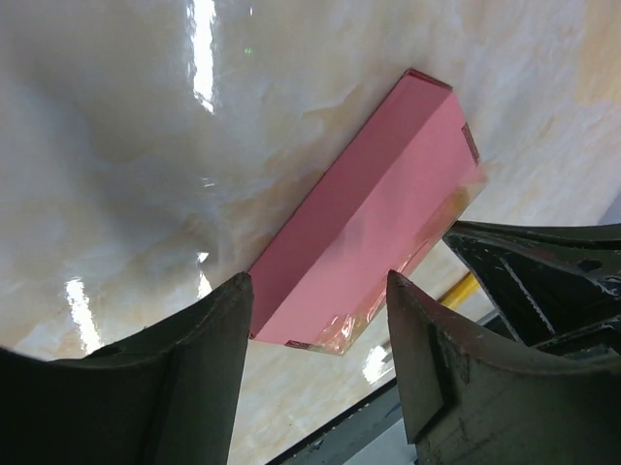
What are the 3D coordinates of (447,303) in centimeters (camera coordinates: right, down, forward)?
(12.1, 6.5, 34.7)

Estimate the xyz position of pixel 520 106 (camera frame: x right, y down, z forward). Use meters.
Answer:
(0.130, -0.081, 0.238)

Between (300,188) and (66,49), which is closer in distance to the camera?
(66,49)

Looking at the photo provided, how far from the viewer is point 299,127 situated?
0.141m

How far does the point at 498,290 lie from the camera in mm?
221

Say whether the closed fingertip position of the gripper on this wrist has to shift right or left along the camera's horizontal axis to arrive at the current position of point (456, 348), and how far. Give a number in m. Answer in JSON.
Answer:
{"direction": "right", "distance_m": 0.028}

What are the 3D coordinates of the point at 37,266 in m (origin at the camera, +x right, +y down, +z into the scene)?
(-0.082, 0.010, 0.111)

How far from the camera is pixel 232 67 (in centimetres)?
11.3

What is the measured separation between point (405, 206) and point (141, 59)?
0.114 m

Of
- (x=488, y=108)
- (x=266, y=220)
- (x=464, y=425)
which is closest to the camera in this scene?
(x=464, y=425)

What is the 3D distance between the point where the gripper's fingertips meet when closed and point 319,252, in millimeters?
12

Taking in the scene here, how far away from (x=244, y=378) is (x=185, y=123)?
6.23 inches

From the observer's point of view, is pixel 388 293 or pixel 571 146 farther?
pixel 571 146

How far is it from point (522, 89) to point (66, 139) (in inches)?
9.40

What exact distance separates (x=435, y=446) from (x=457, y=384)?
0.079ft

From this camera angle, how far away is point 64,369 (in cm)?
4.1

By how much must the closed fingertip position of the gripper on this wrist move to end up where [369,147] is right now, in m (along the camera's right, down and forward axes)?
(0.021, -0.054, 0.005)

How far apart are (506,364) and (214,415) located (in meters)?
0.071

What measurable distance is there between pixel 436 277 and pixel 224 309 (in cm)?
24.8

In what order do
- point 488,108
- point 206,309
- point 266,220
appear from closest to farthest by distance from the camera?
point 206,309, point 266,220, point 488,108

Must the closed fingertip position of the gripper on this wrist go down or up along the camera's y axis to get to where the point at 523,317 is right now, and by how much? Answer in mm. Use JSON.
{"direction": "down", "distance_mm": 28}

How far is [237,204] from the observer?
0.144m

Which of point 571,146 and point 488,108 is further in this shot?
point 571,146

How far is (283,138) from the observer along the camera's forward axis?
0.140 metres

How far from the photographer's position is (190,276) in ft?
0.493

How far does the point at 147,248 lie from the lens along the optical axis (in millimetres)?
131

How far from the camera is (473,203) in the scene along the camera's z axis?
0.279 m
